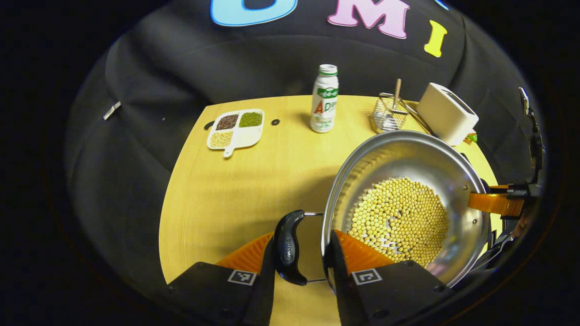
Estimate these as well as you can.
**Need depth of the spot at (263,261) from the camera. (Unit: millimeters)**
93 mm.

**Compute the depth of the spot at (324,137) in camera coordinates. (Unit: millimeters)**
299 mm.

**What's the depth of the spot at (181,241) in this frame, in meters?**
0.205 m.

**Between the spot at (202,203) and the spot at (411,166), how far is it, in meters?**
0.358 m.

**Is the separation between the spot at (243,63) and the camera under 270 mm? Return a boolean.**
False

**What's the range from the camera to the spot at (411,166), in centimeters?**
20.4 cm.

